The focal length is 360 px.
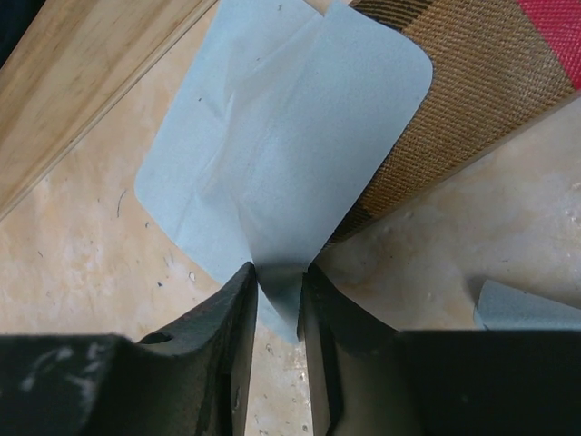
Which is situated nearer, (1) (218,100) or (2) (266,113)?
(2) (266,113)

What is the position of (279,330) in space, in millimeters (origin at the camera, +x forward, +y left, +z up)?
(161, 5, -49)

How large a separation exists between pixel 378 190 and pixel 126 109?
0.175 metres

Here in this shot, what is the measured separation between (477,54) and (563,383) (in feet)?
0.274

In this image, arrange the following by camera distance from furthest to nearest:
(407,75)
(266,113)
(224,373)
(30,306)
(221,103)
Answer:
(30,306) > (221,103) > (266,113) > (407,75) > (224,373)

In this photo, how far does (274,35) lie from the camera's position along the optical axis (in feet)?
0.526

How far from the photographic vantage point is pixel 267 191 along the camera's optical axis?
0.120 m

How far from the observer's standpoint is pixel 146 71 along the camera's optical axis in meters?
0.203

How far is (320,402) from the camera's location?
0.086 m

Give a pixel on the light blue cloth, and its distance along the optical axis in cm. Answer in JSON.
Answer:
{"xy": [281, 126], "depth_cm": 11.3}

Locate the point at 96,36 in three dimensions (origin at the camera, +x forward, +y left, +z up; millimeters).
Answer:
(170, 94, 89)

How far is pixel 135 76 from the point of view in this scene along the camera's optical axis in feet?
0.669

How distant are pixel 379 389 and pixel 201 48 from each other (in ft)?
0.598

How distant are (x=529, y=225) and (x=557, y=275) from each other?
0.017 m

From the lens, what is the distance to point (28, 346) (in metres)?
0.033

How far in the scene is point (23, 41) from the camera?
170mm

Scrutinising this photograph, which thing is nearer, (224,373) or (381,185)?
(224,373)

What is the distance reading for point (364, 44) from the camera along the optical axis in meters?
0.097
